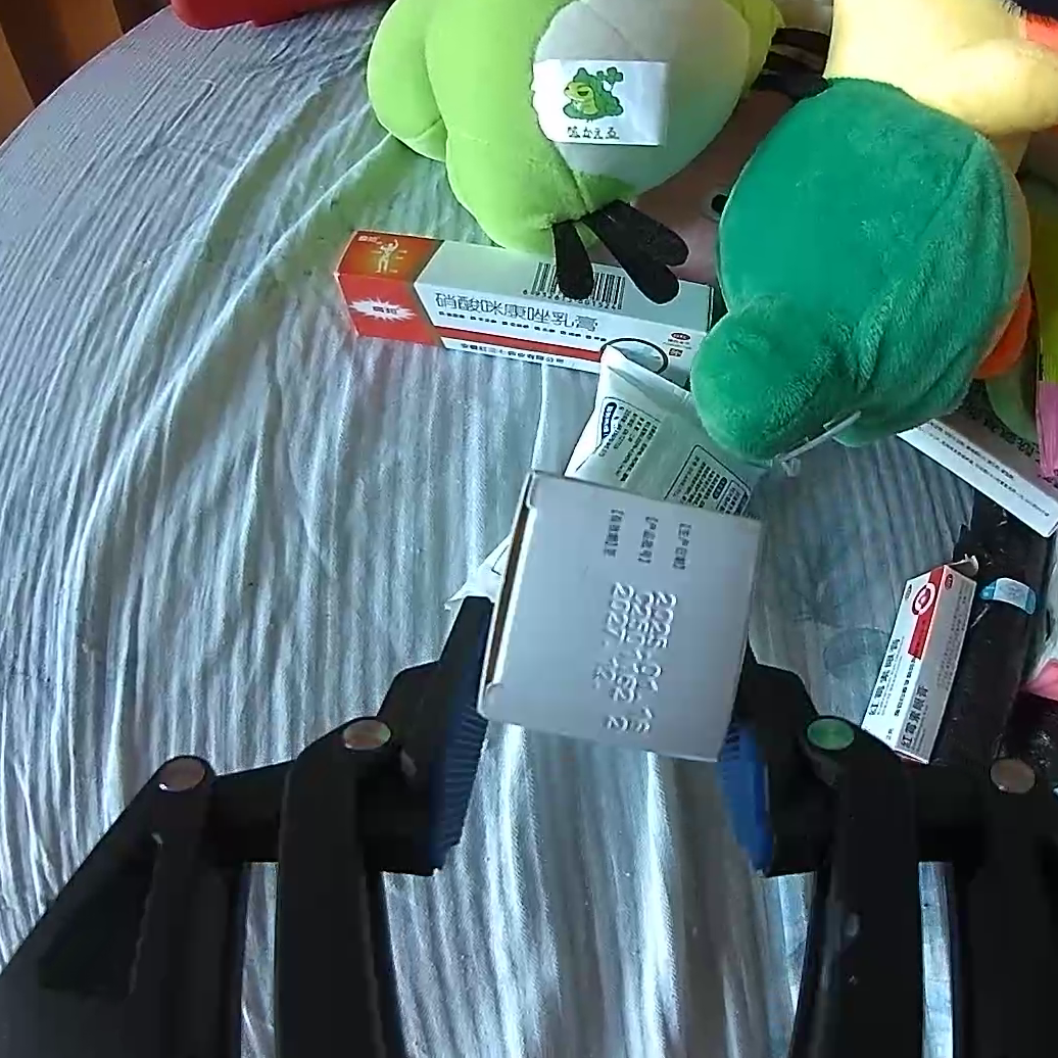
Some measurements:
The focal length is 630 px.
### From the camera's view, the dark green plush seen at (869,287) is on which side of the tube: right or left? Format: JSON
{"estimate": "right"}

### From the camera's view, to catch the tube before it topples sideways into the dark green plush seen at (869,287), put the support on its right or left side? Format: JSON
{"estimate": "right"}

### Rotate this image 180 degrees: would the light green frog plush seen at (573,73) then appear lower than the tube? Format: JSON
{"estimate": "yes"}

